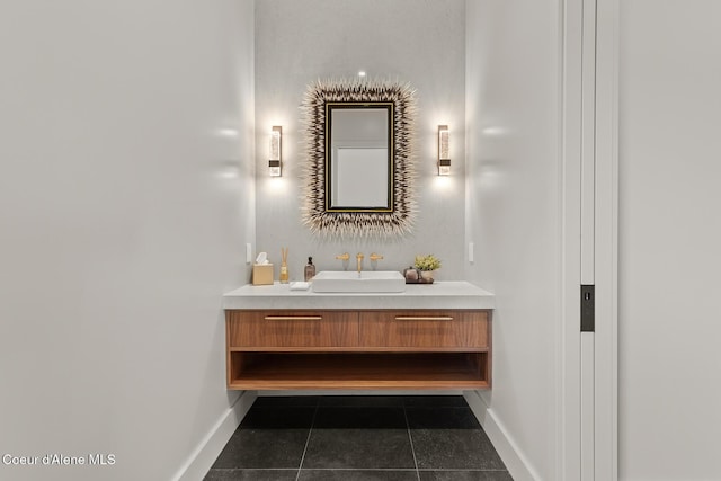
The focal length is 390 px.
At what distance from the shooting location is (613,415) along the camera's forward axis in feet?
4.29

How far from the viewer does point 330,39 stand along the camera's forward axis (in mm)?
2676

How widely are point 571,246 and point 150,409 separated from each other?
60.6 inches

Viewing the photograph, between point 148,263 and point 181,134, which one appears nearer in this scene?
point 148,263

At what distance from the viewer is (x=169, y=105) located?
148 centimetres

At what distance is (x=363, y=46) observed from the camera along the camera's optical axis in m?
2.68

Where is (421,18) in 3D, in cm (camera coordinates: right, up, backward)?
(42, 151, -268)

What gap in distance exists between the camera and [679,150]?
48.8 inches

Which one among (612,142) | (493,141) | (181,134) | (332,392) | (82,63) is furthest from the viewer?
(332,392)

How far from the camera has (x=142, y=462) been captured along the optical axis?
4.24 feet

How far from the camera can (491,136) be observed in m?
2.10

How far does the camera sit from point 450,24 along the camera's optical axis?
105 inches

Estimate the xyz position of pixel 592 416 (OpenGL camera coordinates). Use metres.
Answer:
(0.78, -0.59, -1.32)

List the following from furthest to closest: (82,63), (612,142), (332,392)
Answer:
(332,392), (612,142), (82,63)

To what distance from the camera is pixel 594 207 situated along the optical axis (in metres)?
1.31

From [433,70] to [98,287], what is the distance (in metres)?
2.38

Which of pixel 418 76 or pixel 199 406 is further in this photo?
pixel 418 76

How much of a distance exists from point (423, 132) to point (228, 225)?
4.71 feet

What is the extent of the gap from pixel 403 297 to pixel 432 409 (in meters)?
0.86

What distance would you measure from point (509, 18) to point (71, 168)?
6.15 ft

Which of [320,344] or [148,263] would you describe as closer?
[148,263]

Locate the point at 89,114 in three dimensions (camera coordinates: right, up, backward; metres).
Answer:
(-0.73, 0.34, -1.06)

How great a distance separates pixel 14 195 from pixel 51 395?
484mm
